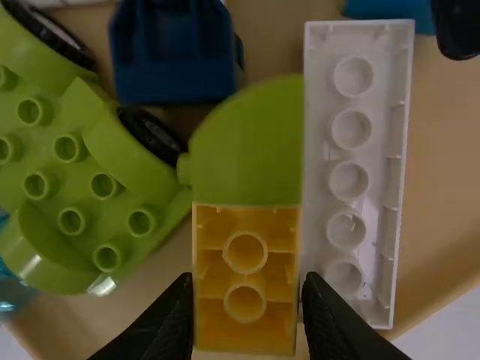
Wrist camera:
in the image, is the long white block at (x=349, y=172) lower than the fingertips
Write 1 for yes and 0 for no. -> 0
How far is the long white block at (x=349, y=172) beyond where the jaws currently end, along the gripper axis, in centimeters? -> approximately 1.6 centimeters
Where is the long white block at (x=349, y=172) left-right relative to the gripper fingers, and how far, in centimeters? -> right: 3.3 centimeters
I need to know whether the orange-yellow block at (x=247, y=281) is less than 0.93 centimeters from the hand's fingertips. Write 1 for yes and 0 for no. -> 0
